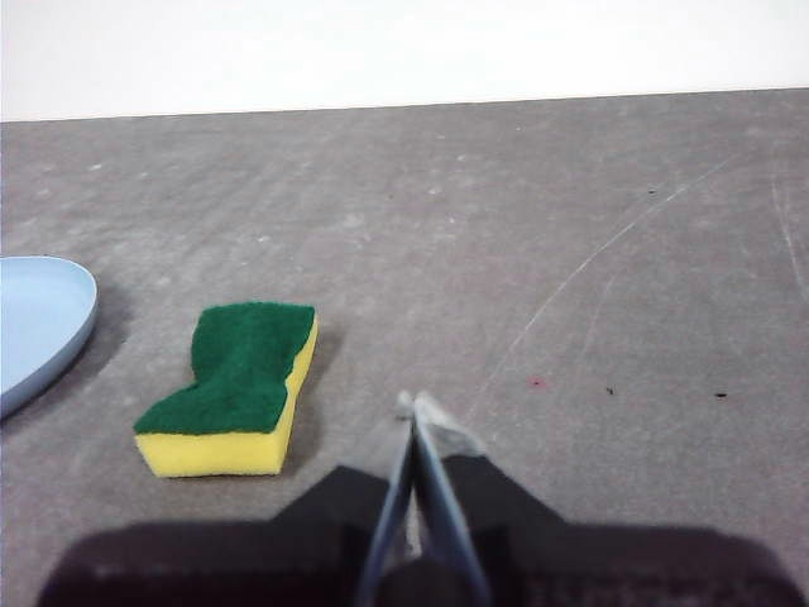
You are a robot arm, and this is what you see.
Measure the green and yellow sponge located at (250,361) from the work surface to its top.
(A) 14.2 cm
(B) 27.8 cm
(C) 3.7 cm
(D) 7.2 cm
(C)
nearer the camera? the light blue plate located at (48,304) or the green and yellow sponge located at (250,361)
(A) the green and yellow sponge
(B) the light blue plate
(A)
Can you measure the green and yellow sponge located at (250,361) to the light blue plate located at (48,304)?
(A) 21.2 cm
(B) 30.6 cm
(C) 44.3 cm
(A)
